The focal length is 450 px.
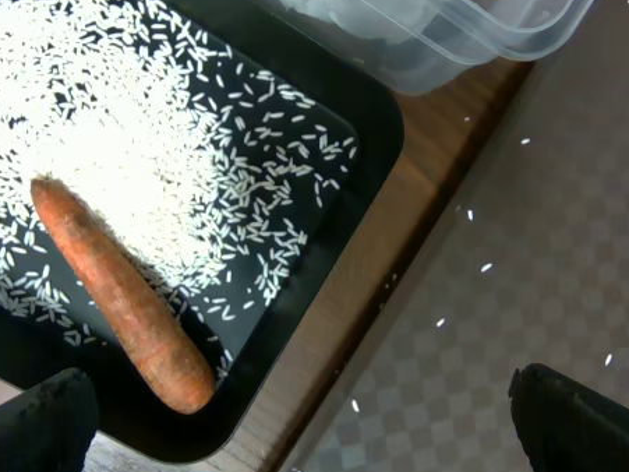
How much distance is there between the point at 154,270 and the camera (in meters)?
0.220

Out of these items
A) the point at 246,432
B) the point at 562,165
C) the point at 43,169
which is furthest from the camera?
the point at 562,165

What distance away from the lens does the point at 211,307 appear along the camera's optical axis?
0.739ft

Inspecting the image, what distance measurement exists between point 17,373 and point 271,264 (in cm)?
12.0

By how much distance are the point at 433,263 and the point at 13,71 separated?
9.00 inches

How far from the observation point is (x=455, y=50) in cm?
17.2

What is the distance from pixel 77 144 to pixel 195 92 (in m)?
0.062

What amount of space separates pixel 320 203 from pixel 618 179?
0.172m

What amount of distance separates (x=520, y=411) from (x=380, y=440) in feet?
0.550

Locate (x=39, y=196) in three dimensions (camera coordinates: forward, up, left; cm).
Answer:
(20.3, 1.8, 12.6)

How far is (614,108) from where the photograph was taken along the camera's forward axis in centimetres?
25.9

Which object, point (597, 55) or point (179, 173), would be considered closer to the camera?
point (179, 173)

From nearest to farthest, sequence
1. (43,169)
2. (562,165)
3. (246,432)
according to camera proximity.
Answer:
(43,169), (246,432), (562,165)

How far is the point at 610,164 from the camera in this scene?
0.259 metres

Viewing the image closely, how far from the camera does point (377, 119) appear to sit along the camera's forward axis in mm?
216

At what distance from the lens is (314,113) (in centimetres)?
23.1

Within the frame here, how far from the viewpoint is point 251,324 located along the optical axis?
0.229 metres

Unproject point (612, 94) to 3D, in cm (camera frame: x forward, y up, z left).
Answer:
(25.9, 8.0, -16.9)

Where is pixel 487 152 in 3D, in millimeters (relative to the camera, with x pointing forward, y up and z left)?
(248, 45, -93)

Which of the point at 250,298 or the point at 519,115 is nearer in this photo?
the point at 250,298

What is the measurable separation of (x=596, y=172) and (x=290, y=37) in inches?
7.33

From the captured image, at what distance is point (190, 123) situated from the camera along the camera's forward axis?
222 millimetres

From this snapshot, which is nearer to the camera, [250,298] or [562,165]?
[250,298]
